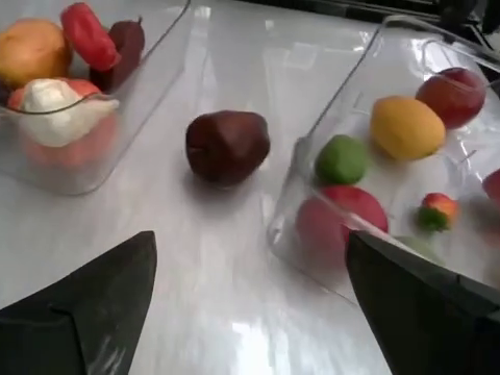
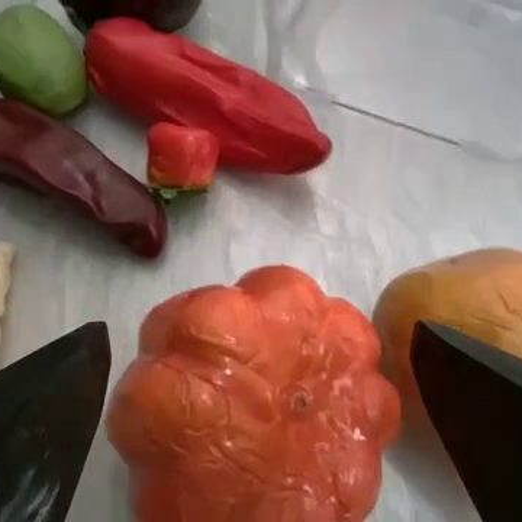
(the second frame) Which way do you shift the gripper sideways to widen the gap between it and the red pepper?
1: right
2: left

1

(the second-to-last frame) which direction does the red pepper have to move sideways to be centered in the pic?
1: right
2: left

1

